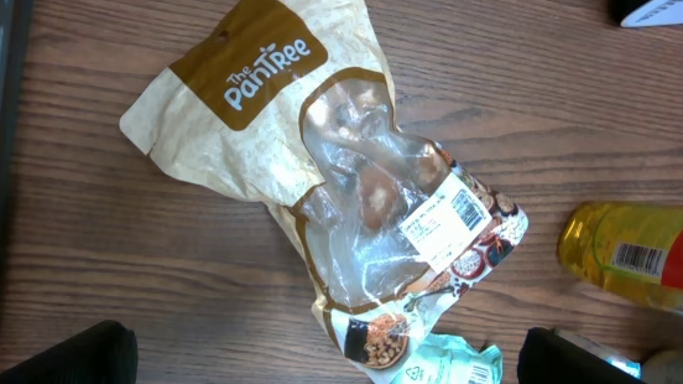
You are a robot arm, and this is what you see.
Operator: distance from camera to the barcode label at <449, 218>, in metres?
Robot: 0.237 meters
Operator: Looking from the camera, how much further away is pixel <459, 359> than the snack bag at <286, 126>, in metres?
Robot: 0.060 meters
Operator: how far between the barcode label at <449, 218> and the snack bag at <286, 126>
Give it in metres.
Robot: 0.108 meters
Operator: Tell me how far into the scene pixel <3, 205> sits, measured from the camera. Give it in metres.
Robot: 0.207 meters
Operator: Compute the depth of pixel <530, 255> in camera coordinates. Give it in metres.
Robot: 0.294 meters
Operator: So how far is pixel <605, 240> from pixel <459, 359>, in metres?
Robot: 0.122 meters
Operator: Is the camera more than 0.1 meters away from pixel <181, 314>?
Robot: Yes
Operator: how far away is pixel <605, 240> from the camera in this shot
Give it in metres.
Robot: 0.264 meters
